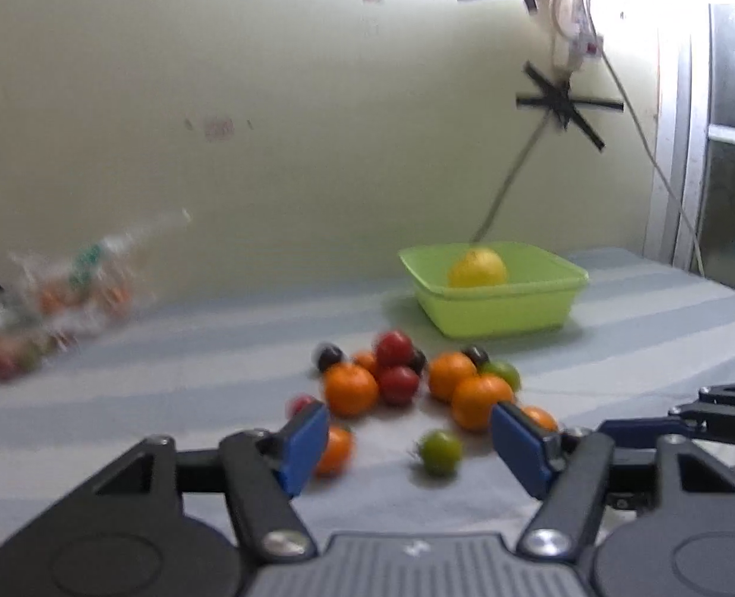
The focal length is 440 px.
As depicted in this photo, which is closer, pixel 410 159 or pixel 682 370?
pixel 682 370

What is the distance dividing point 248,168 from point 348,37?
0.210 m

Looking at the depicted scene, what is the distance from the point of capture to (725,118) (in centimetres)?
54.7

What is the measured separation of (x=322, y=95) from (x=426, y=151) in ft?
0.527

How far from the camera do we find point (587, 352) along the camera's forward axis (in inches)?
14.53

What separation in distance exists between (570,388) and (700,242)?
0.620m

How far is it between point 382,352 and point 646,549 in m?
0.275

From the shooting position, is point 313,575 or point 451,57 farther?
point 451,57

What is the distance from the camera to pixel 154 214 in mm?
508

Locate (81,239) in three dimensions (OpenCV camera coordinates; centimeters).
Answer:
(-37.5, -7.8, 48.6)

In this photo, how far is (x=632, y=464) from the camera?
8.1 centimetres

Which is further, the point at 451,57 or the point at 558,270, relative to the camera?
the point at 451,57

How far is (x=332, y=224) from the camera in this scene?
580 mm

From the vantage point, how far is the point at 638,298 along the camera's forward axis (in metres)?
0.480

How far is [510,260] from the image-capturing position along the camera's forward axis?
536mm

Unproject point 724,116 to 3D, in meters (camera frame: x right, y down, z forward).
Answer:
(0.624, -0.336, 0.547)

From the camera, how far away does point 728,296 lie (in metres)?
0.470

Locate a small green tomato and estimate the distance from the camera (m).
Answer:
(439, 452), 0.240 m
